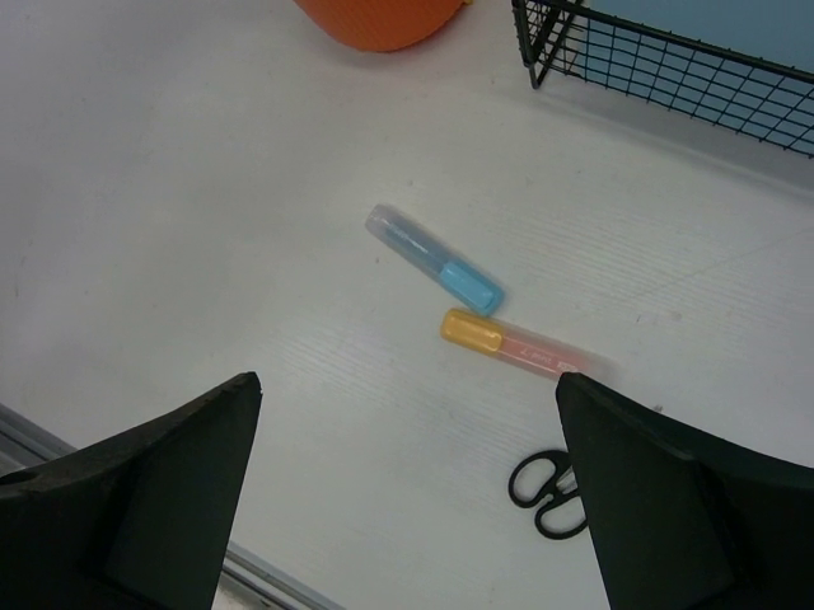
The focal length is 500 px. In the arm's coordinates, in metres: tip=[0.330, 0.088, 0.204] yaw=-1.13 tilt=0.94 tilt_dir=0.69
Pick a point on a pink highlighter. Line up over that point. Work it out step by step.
Pink highlighter: at (504, 342)
Spot straight below the gripper: (503, 357)
Error right in the image ≈ 0.000 m
Error up in the image ≈ 0.010 m
Image right, in the arm's axes = (cos(yaw), sin(yaw)) = (cos(-1.13), sin(-1.13)) = (0.427, -0.904)
Image up, in the arm's axes = (-sin(yaw), cos(yaw)) = (0.904, 0.427)
Move = error right × image right + error up × image up = 0.000 × (0.427, -0.904) + 0.010 × (0.904, 0.427) = (0.009, 0.004) m
Goal = tip + move = (0.330, 0.088) + (0.009, 0.004) = (0.339, 0.092) m
Length of the move = √(0.009² + 0.004²) = 0.010 m
Lined up before moving (within 0.02 m)? 0.010 < 0.02, so yes
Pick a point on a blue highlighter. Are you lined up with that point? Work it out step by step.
Blue highlighter: at (405, 235)
Spot straight below the gripper: (503, 357)
Error right in the image ≈ -0.074 m
Error up in the image ≈ 0.091 m
Image right, in the arm's axes = (cos(yaw), sin(yaw)) = (cos(-1.13), sin(-1.13)) = (0.427, -0.904)
Image up, in the arm's axes = (-sin(yaw), cos(yaw)) = (0.904, 0.427)
Move = error right × image right + error up × image up = -0.074 × (0.427, -0.904) + 0.091 × (0.904, 0.427) = (0.051, 0.106) m
Goal = tip + move = (0.330, 0.088) + (0.051, 0.106) = (0.381, 0.194) m
Length of the move = √(0.051² + 0.106²) = 0.118 m
Lined up (within 0.02 m)? 0.118 ≥ 0.02, so no
